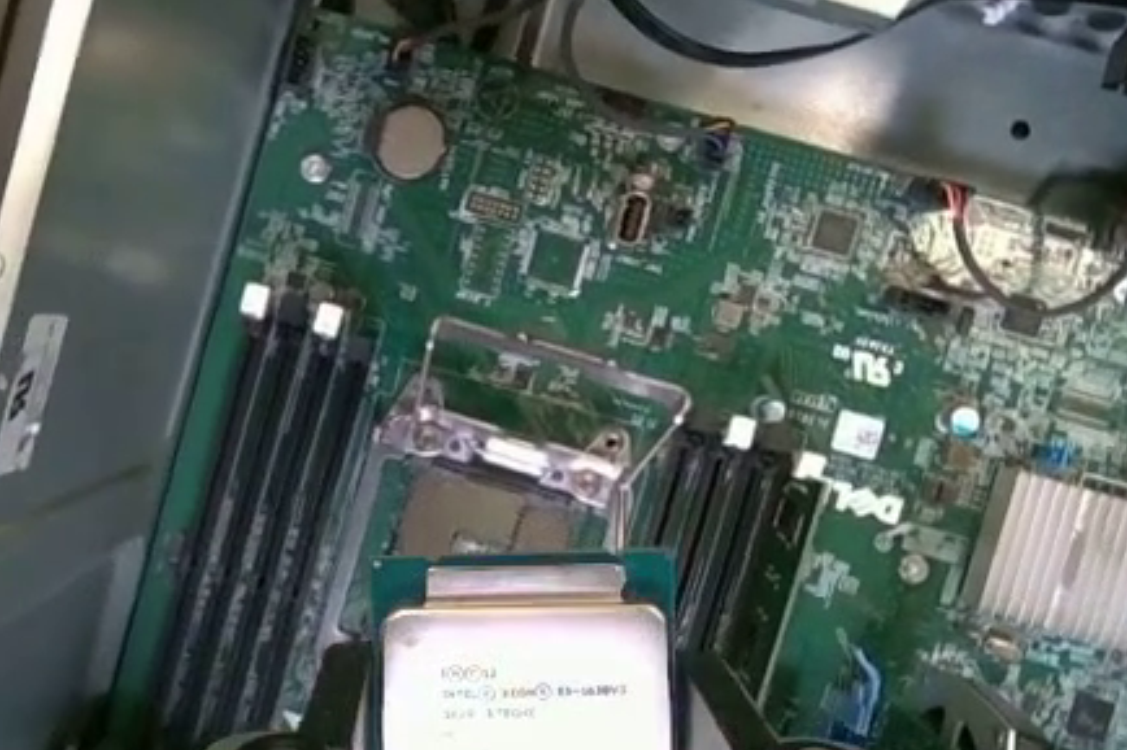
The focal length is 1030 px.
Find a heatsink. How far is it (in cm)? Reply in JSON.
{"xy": [1068, 551], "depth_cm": 28.0}
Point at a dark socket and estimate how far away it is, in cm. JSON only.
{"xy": [515, 483], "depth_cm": 29.0}
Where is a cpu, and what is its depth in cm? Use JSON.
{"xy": [523, 746], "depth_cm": 13.4}
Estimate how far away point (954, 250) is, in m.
0.287
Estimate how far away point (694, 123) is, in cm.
28.8
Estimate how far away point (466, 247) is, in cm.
29.2
